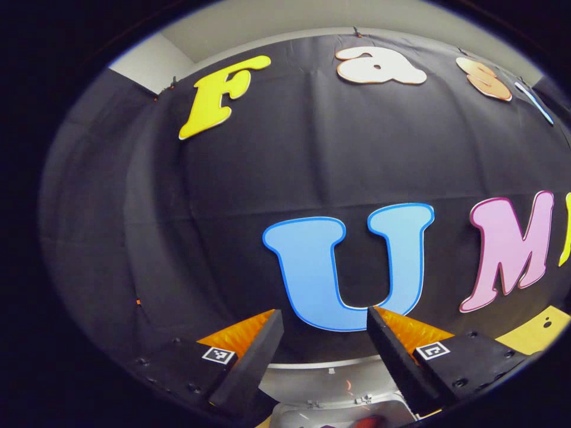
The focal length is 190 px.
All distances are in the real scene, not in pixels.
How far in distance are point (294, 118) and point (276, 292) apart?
1.413 feet

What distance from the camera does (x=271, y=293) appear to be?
0.401 metres

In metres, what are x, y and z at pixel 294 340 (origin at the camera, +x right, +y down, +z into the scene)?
(0.003, 0.380, 0.405)

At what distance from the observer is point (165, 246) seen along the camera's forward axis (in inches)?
18.89

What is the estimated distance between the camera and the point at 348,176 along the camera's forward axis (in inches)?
12.87

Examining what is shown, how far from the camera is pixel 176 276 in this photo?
0.479 m

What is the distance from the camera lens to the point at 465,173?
0.788 ft

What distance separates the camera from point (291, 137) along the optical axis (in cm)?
36.3

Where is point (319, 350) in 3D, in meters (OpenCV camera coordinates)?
(0.069, 0.417, 0.383)

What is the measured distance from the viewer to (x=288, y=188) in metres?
0.367

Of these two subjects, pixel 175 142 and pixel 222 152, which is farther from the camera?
pixel 175 142

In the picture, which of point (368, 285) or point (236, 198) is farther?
point (236, 198)

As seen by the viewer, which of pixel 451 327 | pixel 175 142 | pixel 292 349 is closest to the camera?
pixel 451 327

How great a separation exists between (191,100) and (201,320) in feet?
2.605

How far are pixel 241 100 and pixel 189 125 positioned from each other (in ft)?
0.597

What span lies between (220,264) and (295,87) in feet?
1.694

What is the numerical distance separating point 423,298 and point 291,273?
0.947ft

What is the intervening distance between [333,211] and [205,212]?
0.306 m

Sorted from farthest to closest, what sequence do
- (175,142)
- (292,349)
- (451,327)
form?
(175,142) → (292,349) → (451,327)

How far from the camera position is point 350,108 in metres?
0.320

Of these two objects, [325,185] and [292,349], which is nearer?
[325,185]

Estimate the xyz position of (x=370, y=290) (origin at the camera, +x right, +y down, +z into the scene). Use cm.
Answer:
(16.1, 17.3, 32.0)

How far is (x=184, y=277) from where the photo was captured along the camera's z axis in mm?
482
